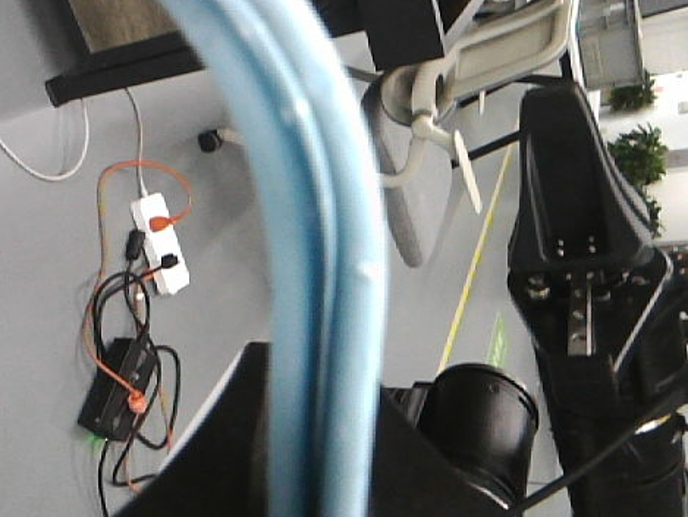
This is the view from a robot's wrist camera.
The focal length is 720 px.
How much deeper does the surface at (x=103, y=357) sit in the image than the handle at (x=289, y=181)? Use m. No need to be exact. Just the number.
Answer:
1.31
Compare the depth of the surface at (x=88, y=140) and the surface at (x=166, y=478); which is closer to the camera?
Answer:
surface at (x=166, y=478)
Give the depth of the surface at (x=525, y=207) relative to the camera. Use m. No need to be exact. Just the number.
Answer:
0.33
